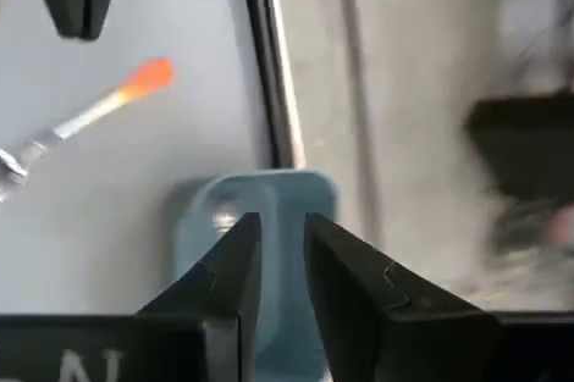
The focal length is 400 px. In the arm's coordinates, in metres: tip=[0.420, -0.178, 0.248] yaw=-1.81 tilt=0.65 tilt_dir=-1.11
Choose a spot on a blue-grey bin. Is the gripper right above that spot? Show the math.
Blue-grey bin: pixel (261, 198)
Spot straight below the gripper: (111, 197)
Gap right in the picture ≈ 0.149 m
Gap up in the picture ≈ -0.004 m
Picture right, in the arm's axes = (cos(yaw), sin(yaw)) = (cos(-1.81), sin(-1.81)) = (-0.237, -0.972)
Picture up, in the arm's axes = (-sin(yaw), cos(yaw)) = (0.972, -0.237)
Move = gap right * picture right + gap up * picture up = 0.149 * (-0.237, -0.972) + (-0.004) * (0.972, -0.237) = (-0.039, -0.144) m
New position = tip + move = (0.420, -0.178) + (-0.039, -0.144) = (0.381, -0.322) m
Distance to move = sqrt((-0.039)^2 + (-0.144)^2) = 0.149 m
Lined up (within 0.02 m)? 0.149 >= 0.02, so no
